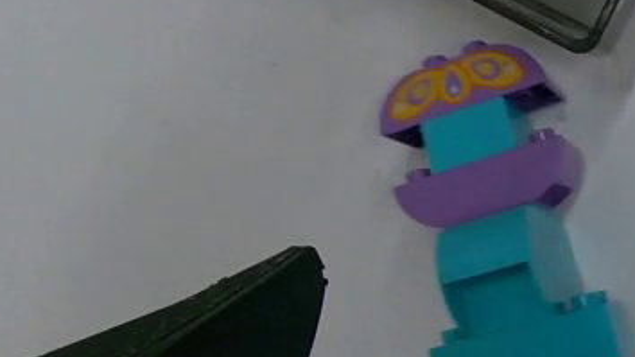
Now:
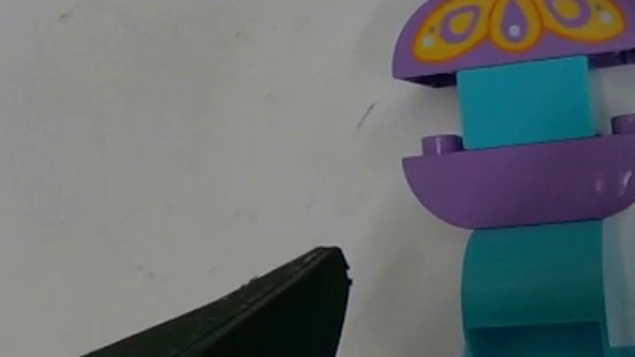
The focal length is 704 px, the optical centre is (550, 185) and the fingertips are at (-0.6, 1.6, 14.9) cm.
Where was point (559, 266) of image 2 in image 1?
[500, 239]
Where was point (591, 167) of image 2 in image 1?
[514, 169]
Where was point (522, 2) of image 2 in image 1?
[457, 70]
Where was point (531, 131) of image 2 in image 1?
[473, 153]
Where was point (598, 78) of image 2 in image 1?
[526, 119]
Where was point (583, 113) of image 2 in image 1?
[505, 134]
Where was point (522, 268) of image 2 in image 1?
[476, 243]
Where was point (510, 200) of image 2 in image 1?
[464, 202]
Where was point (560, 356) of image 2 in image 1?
[515, 305]
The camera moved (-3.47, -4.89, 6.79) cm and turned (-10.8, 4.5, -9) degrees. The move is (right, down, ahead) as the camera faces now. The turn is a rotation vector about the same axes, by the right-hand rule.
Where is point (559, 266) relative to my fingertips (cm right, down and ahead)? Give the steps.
In image 1: (500, 239)
Lens distortion: small
Corrected for the turn = (500, 239) rotated by (10.8, -4.5, 9) degrees = (446, 93)
Shift in y = 93 - 266 = -173 px
Pixels from centre = 93 - 185 = -92 px
Depth = (focal length * move down - pixels from centre * move ahead) / shift = (704 * (-4.89) - (-92) * 6.79) / (-173) = (-3442.56 - (-624.68)) / (-173) = -2817.88 / (-173) = 16.3 cm
Right of the camera = (x - centre x) * depth / focal length = (559 - 550) * 16.3 / 704 = 0.2 cm
Down from the camera = (y - centre y) * depth / focal length = (266 - 185) * 16.3 / 704 = 1.9 cm
From the fingertips = (right, down, depth) - fingertips = (0.2, 1.9, 16.3) - (-0.6, 1.6, 14.9) = (0.8, 0.3, 1.4) cm
Between the fingers? maybe
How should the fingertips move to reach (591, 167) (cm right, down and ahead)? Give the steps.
In image 1: (514, 169)
Lens distortion: small
Corrected for the turn = (514, 169) rotated by (10.8, -4.5, 9) degrees = (470, 24)
Shift in y = 24 - 167 = -143 px
Pixels from centre = 24 - 185 = -161 px
Depth = (focal length * move down - pixels from centre * move ahead) / shift = (704 * (-4.89) - (-161) * 6.79) / (-143) = (-3442.56 - (-1093.19)) / (-143) = -2349.37 / (-143) = 16.4 cm
Right of the camera = (x - centre x) * depth / focal length = (591 - 550) * 16.4 / 704 = 1.0 cm
Down from the camera = (y - centre y) * depth / focal length = (167 - 185) * 16.4 / 704 = -0.4 cm
From the fingertips = (right, down, depth) - fingertips = (1.0, -0.4, 16.4) - (-0.6, 1.6, 14.9) = (1.6, -2.0, 1.5) cm
Between the fingers? no
